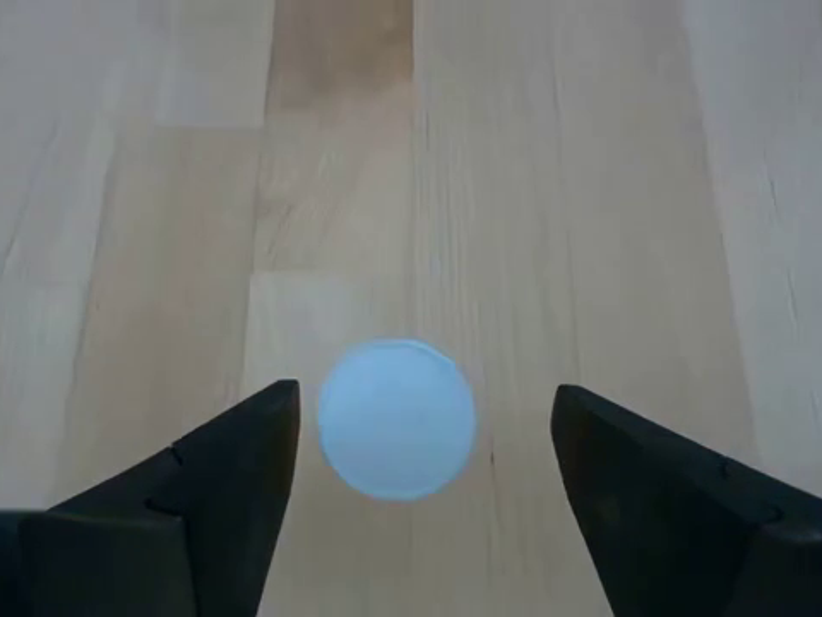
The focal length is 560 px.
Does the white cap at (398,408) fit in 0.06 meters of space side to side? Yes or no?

Yes.

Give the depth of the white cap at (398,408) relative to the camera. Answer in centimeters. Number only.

8.9

